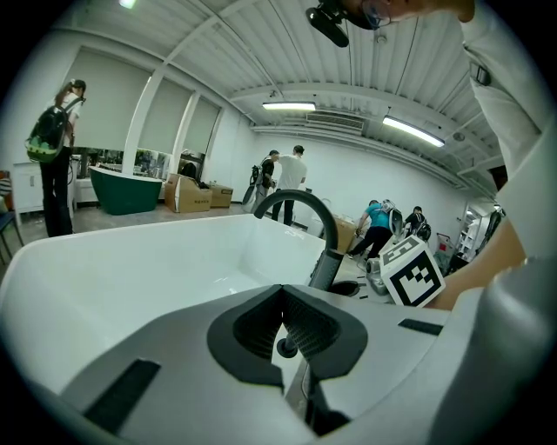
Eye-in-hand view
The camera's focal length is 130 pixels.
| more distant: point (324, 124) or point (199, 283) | point (324, 124) |
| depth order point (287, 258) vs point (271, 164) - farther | point (271, 164) |
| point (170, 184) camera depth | 1.93 m |
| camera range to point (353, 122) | 2.05 m |
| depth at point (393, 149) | 2.05 m |
